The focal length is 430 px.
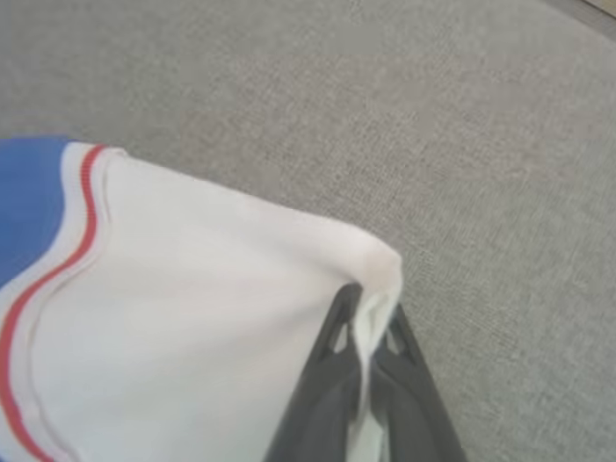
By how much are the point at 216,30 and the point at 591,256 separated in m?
0.174

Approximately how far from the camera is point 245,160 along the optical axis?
0.545 ft

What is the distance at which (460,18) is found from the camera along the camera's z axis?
0.192m

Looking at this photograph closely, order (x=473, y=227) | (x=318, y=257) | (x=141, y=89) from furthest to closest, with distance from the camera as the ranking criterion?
1. (x=141, y=89)
2. (x=473, y=227)
3. (x=318, y=257)

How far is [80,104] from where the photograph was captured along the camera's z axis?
17.5 centimetres

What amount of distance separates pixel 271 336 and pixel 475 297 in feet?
0.240

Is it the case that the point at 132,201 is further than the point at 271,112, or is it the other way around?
the point at 271,112

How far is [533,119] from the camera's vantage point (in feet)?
0.569

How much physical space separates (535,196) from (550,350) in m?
0.058

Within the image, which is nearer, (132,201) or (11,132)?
(132,201)

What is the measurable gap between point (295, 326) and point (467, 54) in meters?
0.139

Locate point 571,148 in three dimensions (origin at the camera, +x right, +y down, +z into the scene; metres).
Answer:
(0.107, -0.034, 0.169)

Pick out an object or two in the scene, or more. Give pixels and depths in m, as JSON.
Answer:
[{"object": "white cloth", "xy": [209, 292], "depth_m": 0.134}]

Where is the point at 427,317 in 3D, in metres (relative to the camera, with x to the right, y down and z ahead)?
(0.042, 0.030, 0.146)

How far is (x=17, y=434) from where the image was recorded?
12.4cm

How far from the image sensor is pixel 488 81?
0.588 feet

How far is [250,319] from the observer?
0.429 feet

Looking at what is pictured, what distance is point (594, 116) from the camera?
0.175 meters
